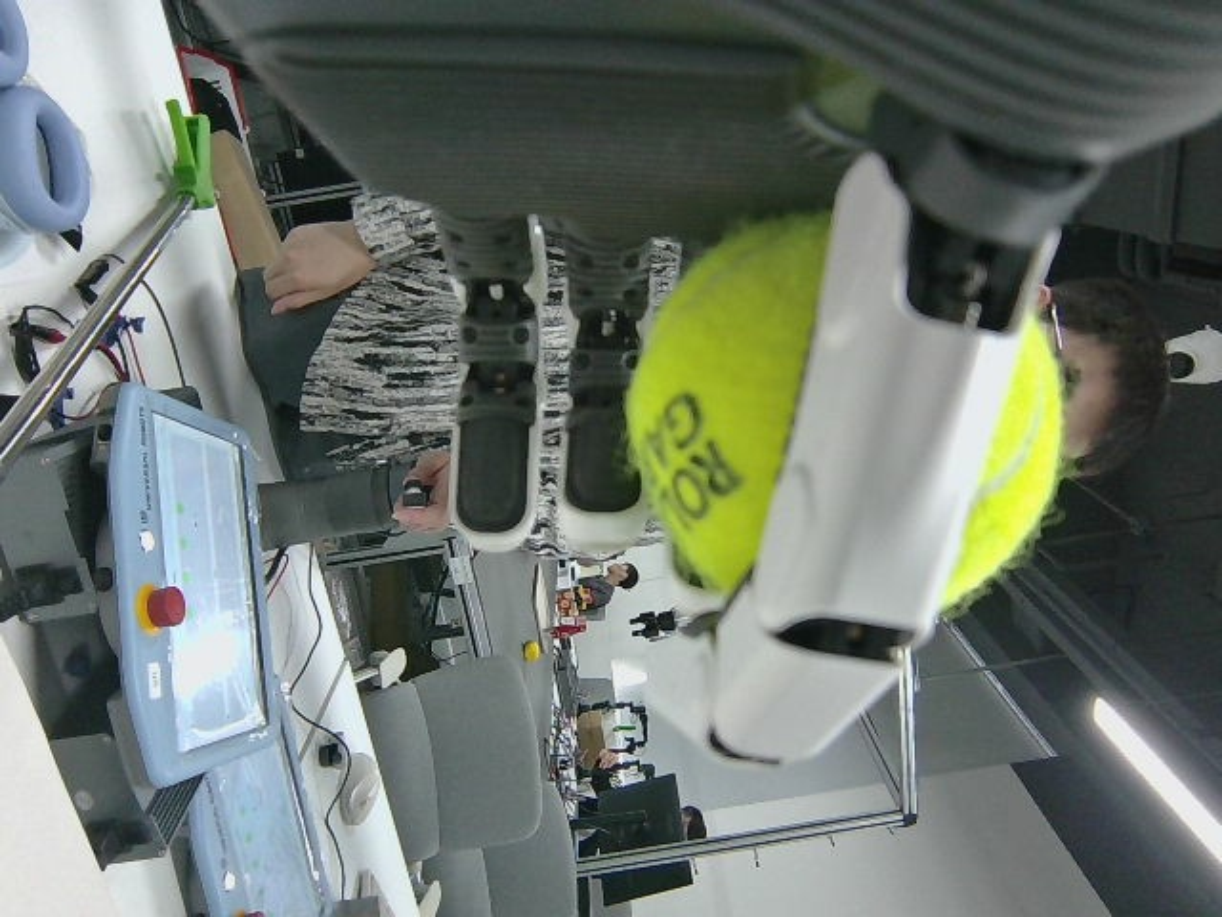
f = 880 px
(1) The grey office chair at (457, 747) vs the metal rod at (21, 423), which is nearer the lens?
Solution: the metal rod
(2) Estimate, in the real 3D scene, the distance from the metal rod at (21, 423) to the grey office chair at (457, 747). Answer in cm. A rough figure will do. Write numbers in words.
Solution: one hundred seventy centimetres
